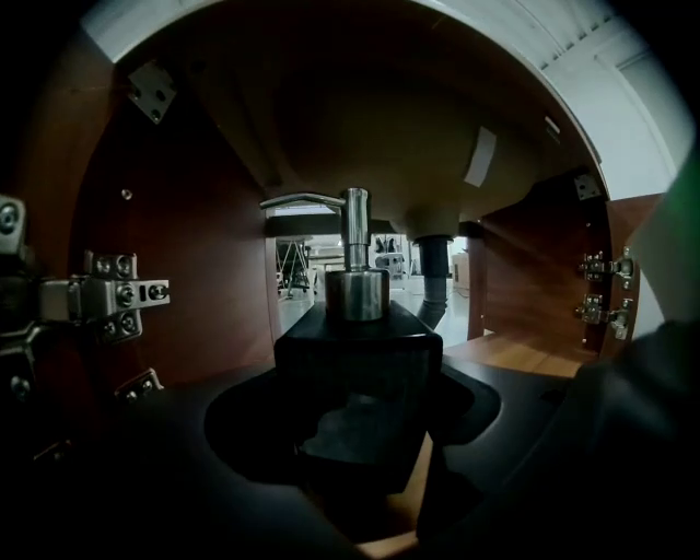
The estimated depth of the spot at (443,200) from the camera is 17cm.
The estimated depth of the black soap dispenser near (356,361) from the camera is 7cm.
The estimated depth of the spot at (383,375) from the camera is 7cm.
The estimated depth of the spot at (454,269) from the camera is 221cm.
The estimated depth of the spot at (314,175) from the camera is 17cm.
